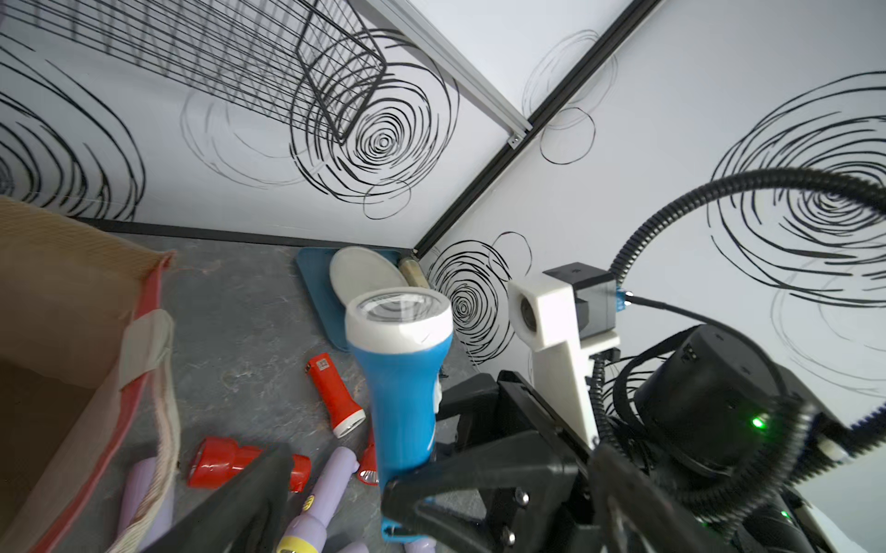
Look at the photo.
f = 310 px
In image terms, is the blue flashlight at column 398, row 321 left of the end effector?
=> yes
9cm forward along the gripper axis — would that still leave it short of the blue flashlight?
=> no
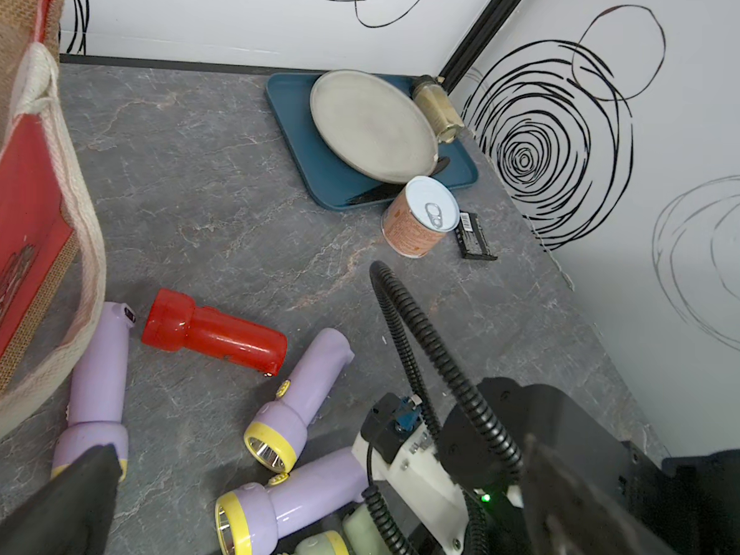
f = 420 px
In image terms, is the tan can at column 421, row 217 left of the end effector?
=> no
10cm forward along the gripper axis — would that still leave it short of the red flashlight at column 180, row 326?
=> yes
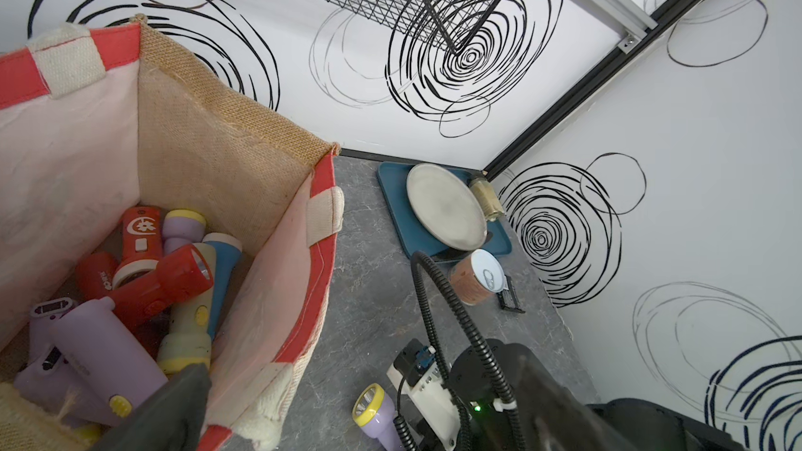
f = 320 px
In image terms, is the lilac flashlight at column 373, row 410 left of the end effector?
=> no
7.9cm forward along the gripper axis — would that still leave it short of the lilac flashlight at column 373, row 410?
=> yes
